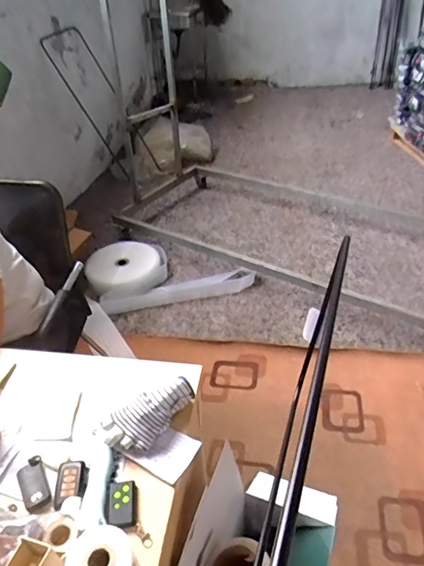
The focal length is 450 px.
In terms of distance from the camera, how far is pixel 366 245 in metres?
2.44

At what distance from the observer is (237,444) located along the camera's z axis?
1.51 meters

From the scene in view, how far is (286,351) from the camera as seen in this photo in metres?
1.79

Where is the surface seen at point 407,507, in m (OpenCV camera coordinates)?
(0.562, 0.646, 1.298)

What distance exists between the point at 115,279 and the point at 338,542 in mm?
1483

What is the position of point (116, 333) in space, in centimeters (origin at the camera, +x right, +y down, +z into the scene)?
(-40.6, 21.4, 192.1)

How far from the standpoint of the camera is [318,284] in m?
1.96

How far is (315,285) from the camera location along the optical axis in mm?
2033

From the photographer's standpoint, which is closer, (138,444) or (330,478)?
(138,444)

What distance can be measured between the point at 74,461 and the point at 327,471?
37.40 inches

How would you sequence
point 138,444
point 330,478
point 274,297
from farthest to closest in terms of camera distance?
point 274,297 → point 330,478 → point 138,444

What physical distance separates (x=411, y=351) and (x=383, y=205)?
45.84 inches

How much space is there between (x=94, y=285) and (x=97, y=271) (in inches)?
2.85

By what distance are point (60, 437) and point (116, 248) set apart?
1.61 meters

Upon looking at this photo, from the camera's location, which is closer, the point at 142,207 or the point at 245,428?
the point at 245,428

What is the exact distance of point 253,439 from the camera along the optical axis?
155.7cm

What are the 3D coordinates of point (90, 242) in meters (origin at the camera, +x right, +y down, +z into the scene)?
(-0.665, -0.224, 2.472)

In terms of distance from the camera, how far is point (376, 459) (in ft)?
4.64

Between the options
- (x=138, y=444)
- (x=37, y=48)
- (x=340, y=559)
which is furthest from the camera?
(x=37, y=48)

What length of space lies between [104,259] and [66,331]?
0.91m

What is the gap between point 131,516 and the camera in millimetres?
616

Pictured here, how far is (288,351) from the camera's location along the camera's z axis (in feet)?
5.85

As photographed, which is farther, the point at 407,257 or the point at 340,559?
the point at 407,257
